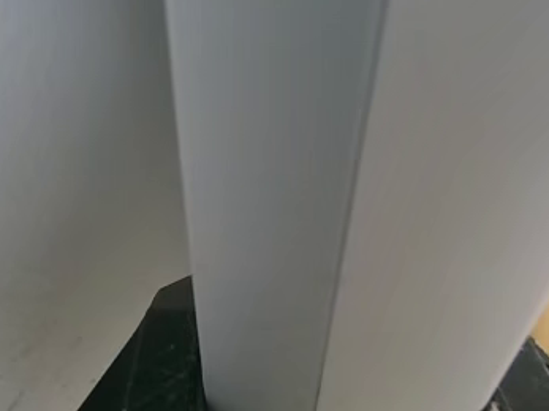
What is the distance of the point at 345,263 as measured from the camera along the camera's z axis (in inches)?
1.97

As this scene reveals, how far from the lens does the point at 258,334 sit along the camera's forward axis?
5.6cm

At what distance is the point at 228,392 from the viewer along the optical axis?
62 mm

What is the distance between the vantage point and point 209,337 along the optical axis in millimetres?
59

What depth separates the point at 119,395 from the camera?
2.46 inches

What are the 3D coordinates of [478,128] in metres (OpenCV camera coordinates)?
(0.015, -0.005, 0.045)

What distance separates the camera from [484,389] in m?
0.06

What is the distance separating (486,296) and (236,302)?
0.071 feet

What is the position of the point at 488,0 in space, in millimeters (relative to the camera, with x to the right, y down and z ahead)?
(13, -13, 40)

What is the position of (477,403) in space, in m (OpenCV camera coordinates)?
(0.020, 0.020, 0.062)

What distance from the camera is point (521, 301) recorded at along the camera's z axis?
55mm

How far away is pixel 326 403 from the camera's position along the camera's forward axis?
59 millimetres

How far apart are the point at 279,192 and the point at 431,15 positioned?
17mm

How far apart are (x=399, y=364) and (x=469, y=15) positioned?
0.03 meters

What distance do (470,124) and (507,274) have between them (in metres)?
0.01

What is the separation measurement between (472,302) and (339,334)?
0.038 ft

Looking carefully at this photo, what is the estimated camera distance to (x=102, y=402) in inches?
2.45
